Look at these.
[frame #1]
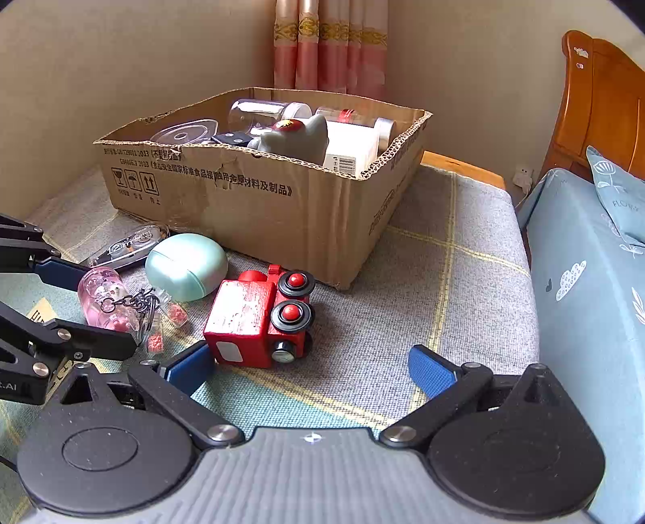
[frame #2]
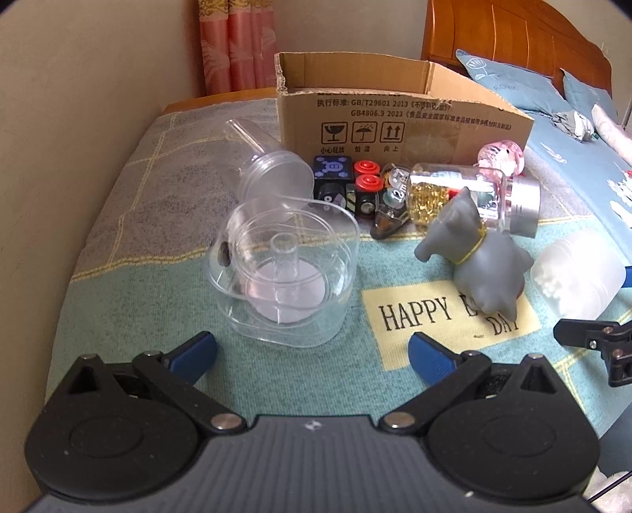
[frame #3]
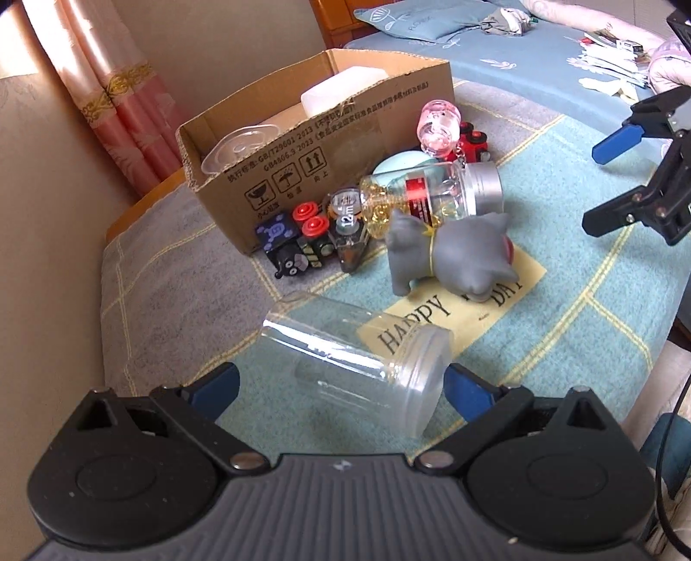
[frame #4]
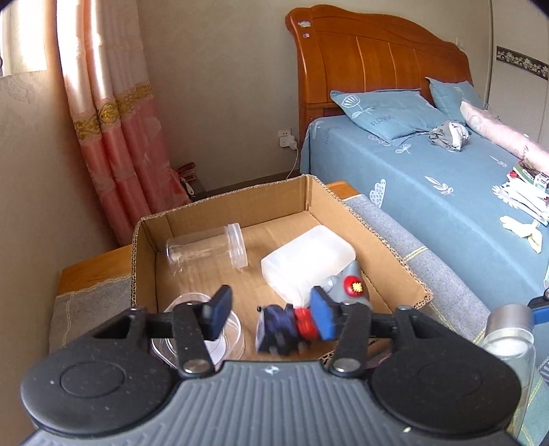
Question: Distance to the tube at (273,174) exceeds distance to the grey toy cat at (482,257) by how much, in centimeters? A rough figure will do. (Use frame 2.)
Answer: Along the optical axis, the tube at (273,174) is offset behind the grey toy cat at (482,257) by 3 cm.

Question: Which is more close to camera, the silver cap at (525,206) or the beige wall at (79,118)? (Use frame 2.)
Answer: Depth-wise, of the silver cap at (525,206) and the beige wall at (79,118), the nearer is the silver cap.

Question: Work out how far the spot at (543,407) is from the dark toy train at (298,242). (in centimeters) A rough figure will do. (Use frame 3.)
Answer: The 3D distance between the spot at (543,407) and the dark toy train at (298,242) comes to 17 cm.

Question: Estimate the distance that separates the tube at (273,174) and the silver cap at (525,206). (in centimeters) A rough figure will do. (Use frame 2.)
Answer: The distance of the tube at (273,174) from the silver cap at (525,206) is about 15 cm.

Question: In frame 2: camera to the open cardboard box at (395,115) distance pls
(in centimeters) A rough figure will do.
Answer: The distance between the lens and the open cardboard box at (395,115) is 19 cm.

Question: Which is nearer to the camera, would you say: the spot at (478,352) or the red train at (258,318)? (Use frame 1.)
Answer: Of the spot at (478,352) and the red train at (258,318), nearest the camera position is the red train at (258,318).

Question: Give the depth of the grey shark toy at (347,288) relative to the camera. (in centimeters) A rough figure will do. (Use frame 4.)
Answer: The depth at the grey shark toy at (347,288) is 18 cm.

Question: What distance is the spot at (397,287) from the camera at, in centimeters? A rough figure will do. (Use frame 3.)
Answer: The spot at (397,287) sits 18 cm from the camera.

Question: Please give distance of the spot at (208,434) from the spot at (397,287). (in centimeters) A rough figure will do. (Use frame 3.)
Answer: The spot at (208,434) and the spot at (397,287) are 13 cm apart.

